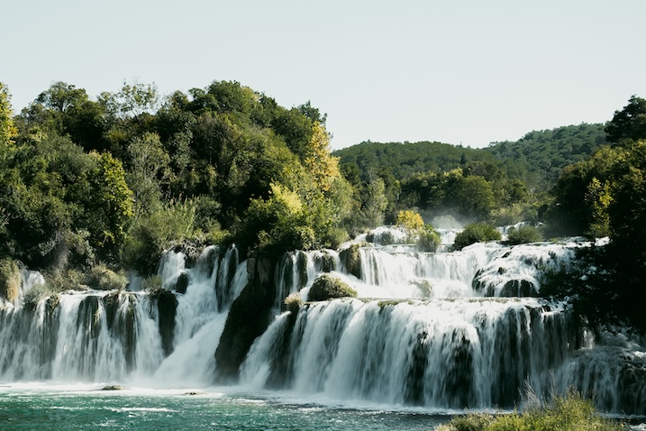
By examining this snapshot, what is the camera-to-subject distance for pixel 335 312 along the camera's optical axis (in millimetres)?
29616

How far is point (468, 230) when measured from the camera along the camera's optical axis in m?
50.6

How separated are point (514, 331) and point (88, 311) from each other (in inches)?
836

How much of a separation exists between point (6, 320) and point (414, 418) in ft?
77.8

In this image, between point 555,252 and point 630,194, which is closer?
point 630,194

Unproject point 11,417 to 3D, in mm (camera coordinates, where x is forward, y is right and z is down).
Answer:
(21287, -8924, 5749)

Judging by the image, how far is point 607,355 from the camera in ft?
79.1

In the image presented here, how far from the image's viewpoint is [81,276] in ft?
147

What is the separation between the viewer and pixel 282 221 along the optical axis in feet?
128

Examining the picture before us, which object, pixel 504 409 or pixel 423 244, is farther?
pixel 423 244

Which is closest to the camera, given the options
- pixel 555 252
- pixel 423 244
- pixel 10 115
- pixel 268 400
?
pixel 268 400

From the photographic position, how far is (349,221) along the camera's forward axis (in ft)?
196

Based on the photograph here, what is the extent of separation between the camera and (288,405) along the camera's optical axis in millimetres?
25262

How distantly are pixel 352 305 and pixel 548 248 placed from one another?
12118 millimetres

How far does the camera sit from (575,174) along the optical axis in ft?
215

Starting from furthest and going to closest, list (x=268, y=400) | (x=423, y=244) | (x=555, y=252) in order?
(x=423, y=244) > (x=555, y=252) > (x=268, y=400)

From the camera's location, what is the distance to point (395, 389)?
85.3ft

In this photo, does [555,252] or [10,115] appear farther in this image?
[10,115]

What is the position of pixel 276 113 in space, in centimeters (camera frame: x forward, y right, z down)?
(7947, -483, -1022)

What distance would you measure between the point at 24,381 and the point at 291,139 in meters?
46.1

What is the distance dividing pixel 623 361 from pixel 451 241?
33.6m

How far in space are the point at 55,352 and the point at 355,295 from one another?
1506cm

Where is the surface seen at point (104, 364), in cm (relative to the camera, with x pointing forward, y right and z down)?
(3613, -1046, 714)
